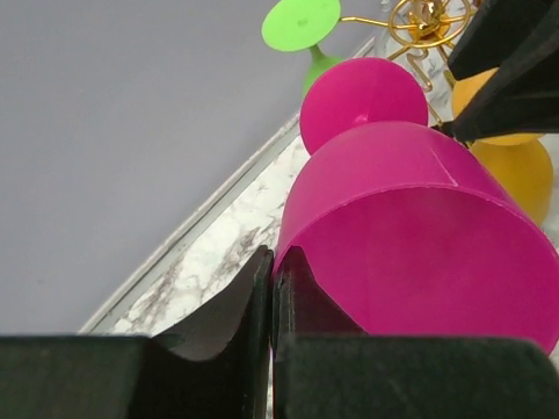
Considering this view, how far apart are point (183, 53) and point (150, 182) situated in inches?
7.79

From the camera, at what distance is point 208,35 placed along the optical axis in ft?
1.931

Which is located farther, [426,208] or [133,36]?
[133,36]

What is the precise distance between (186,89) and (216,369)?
613 millimetres

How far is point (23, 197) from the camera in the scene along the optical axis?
1.870 ft

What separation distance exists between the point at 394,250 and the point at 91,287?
0.650 m

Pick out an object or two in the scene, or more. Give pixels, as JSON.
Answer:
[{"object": "glass wall", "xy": [425, 229]}]

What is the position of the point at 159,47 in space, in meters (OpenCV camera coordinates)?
(-0.146, -0.199, 0.557)

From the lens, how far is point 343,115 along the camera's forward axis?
0.258 metres

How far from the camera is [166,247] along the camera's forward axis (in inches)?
29.92

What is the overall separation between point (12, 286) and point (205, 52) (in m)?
0.413

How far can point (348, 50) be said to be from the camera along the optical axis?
2.482 feet

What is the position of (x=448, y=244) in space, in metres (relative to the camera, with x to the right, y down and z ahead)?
(0.065, 0.013, 0.174)

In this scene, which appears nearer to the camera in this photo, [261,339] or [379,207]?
[261,339]

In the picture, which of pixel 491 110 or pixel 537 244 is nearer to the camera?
pixel 537 244

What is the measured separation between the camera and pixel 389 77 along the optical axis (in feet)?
0.812

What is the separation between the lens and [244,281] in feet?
0.359

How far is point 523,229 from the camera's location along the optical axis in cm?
13.6
